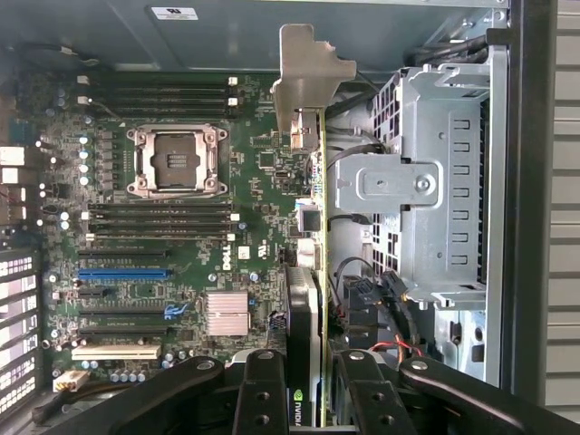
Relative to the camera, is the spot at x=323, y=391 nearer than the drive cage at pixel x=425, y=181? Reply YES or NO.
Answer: YES
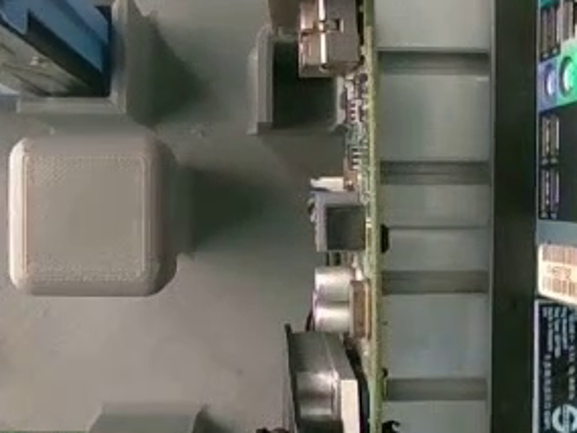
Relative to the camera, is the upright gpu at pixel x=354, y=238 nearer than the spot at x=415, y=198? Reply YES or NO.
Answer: YES
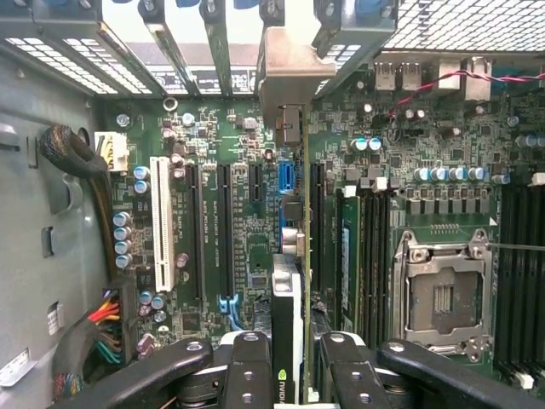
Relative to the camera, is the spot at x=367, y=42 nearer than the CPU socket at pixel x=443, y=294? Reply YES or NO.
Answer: YES
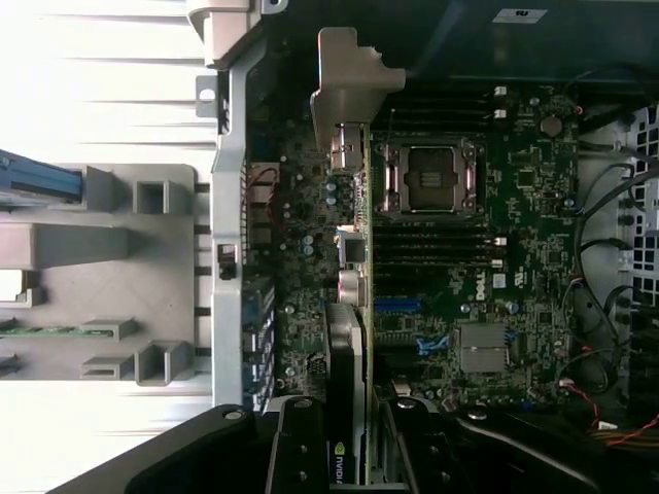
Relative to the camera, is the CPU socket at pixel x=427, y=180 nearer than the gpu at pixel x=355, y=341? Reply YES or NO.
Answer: NO
